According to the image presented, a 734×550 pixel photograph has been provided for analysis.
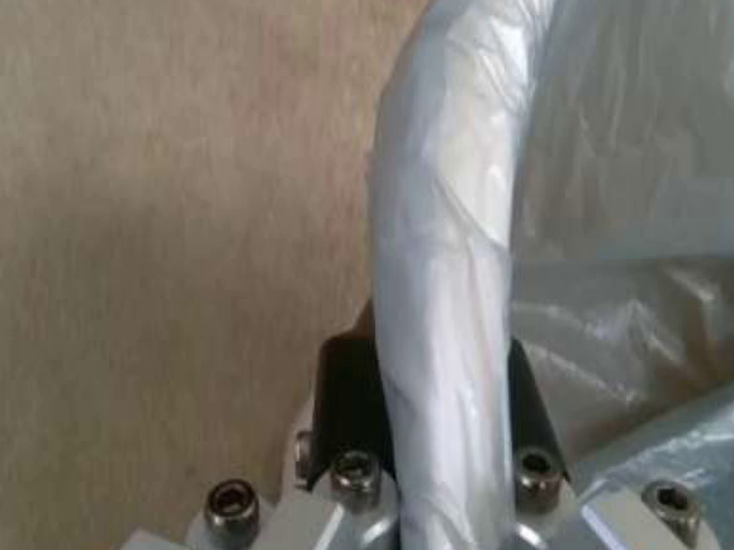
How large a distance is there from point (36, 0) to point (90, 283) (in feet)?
0.428

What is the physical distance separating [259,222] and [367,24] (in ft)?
0.457

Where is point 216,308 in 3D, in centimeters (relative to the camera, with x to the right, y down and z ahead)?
(-8.2, 1.4, 33.6)

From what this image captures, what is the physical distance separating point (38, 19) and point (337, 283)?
0.658 ft

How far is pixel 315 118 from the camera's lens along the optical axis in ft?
1.295

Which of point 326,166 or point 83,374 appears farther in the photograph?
point 326,166

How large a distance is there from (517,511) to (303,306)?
0.865ft

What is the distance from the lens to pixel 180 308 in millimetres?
329

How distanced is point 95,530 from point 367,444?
0.224 meters

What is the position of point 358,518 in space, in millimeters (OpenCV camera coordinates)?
(-1, 29, 98)

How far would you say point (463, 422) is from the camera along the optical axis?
0.325 ft

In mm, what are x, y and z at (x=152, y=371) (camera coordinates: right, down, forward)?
(-110, 37, 313)

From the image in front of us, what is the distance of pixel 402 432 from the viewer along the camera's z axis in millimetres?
102

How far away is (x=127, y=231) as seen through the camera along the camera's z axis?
32.9cm

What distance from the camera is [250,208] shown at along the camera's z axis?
14.23 inches

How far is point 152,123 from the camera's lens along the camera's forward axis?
35.2cm

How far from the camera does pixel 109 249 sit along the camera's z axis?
0.323 metres

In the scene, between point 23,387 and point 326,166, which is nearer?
point 23,387

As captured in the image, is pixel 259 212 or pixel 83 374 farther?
pixel 259 212

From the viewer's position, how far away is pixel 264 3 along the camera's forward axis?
0.402 metres

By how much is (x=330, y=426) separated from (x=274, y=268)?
0.816ft
